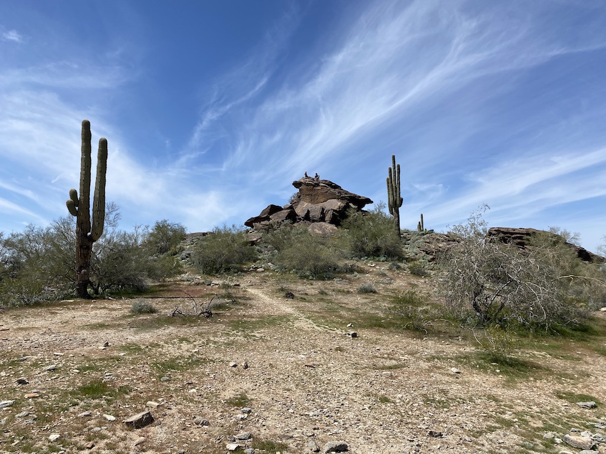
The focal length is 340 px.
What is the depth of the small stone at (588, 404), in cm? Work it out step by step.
Edge pixels: (578, 405), (597, 404)
Actual size ≈ 31.9 cm
Size in pixels = √((597 − 578)² + (405 − 404)²) = 19 px
Depth = focal length × actual size ÷ size in pixels = 340 × 31.9 ÷ 19 = 570.8 cm
